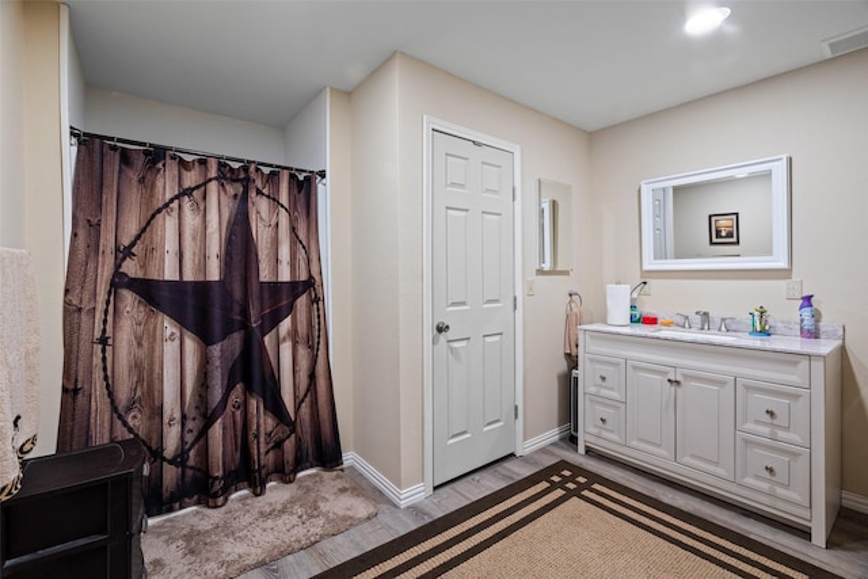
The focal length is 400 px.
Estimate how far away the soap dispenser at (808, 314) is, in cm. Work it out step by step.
Opposite edges: (807, 294), (809, 338)
True size ≈ 24.4 cm
Size in pixels = √((809 − 807)² + (338 − 294)²) = 44 px
Distance from the camera = focal length × true size / size in pixels = 400 × 24.4 / 44 = 221.8 cm
